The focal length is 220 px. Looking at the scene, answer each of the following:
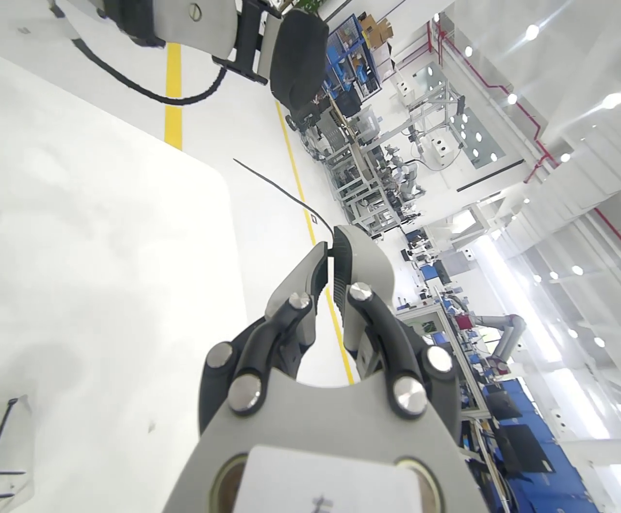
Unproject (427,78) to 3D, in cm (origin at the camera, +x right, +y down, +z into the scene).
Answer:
(313.1, -512.7, 687.4)

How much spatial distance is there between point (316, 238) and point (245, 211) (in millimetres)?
1076

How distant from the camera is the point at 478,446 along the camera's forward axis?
7.490 ft

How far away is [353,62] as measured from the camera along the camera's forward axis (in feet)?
15.792

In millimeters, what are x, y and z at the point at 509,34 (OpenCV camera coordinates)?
(3779, -4314, 4528)

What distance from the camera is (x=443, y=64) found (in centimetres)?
669.5

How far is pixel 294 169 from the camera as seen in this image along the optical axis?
289.3 cm

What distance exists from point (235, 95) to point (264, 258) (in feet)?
6.229

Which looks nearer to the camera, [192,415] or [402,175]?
[192,415]

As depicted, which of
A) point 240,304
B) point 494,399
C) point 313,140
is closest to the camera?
point 240,304

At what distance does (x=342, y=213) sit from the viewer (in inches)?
156.87

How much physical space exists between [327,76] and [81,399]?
232.55 inches

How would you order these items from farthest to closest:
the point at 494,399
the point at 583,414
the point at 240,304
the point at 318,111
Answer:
the point at 583,414 > the point at 318,111 > the point at 494,399 > the point at 240,304

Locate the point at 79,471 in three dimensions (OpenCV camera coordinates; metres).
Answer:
(-0.264, 0.245, 0.223)

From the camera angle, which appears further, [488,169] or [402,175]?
[488,169]

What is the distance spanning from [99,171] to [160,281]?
20.2cm

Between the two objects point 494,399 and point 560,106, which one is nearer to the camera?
point 494,399

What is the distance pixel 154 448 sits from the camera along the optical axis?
28.2 centimetres

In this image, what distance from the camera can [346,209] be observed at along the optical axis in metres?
4.276

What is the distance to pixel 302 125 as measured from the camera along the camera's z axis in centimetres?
369.2

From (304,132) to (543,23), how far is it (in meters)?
4.645

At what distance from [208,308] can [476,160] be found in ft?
26.838

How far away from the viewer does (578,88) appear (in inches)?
148.38
